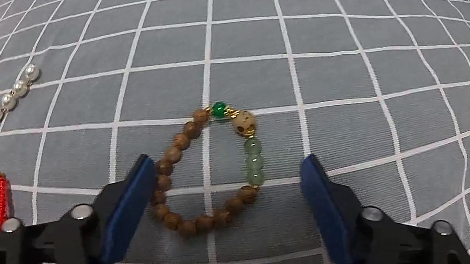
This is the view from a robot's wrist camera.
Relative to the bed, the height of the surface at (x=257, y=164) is zero centimetres.
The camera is twelve centimetres above the bed.
